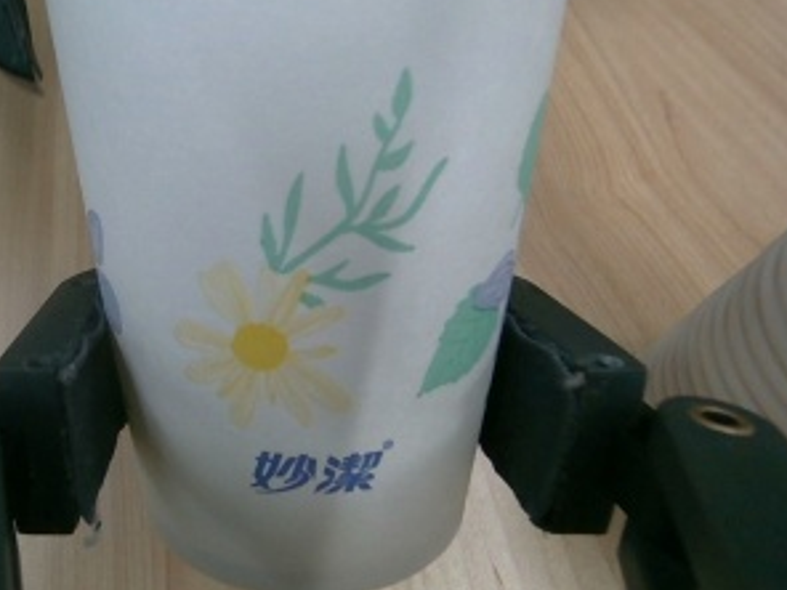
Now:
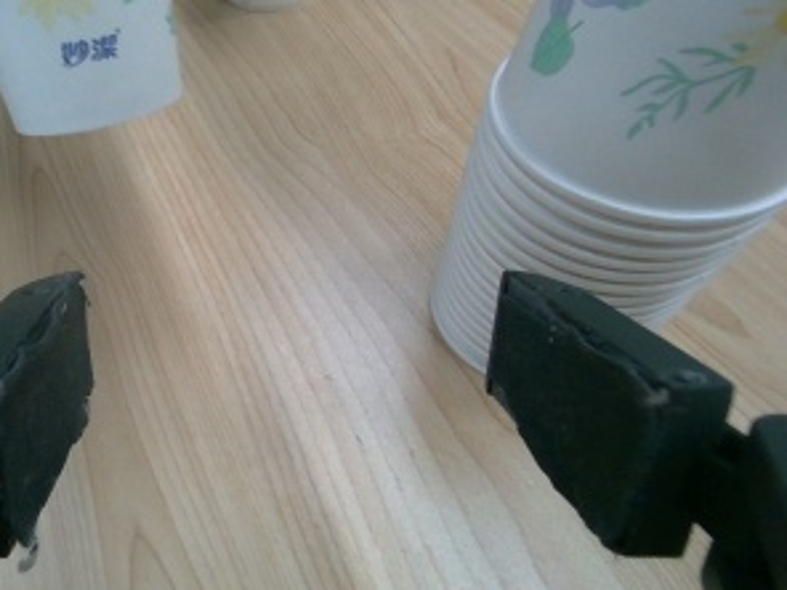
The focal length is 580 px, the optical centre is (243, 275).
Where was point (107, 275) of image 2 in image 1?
hidden
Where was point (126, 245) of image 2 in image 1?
hidden
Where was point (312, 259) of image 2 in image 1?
hidden
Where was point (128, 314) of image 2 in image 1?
hidden
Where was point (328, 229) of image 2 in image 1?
hidden
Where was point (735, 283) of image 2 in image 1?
out of view
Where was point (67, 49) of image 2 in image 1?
moved
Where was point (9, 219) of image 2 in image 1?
hidden
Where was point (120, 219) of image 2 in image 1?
hidden
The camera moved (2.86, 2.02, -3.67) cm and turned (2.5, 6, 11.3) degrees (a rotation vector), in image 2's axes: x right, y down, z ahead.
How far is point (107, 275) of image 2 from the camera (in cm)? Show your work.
Same point in image 1: hidden, so can't triangulate
Depth by eye ≈ 25.0 cm
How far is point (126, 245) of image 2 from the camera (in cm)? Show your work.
Same point in image 1: hidden, so can't triangulate
Depth by eye ≈ 25.8 cm
